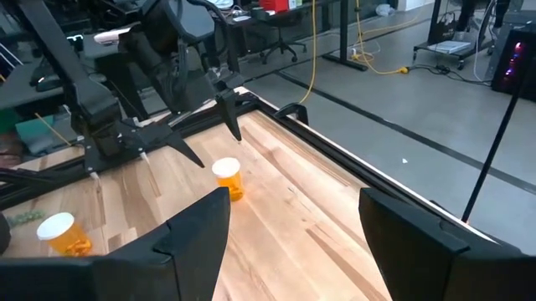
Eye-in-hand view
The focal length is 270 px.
Input: What side-to-side motion aligns the claw with the white cap at (59, 222)? Round it.
Output: 0.33 metres left.
Input: Which vertical adjustment, up or down in the camera picture, aims the jaws straight at the white cap at (59, 222)?
Output: Down.
Input: Advance the TCP 0.4 metres along its approach direction: would it remain short of the white cap at (59, 222)? Yes or no?
Output: No.
